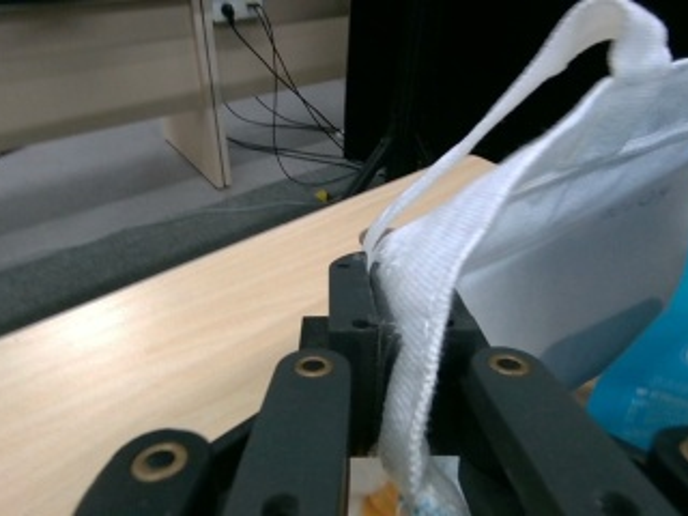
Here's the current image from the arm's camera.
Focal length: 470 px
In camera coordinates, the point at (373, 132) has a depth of 167 cm.
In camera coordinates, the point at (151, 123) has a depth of 242 cm.
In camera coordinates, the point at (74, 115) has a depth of 144 cm.
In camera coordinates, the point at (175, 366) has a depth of 37 cm.
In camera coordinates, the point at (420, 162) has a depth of 162 cm.
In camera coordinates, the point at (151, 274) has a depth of 150 cm.
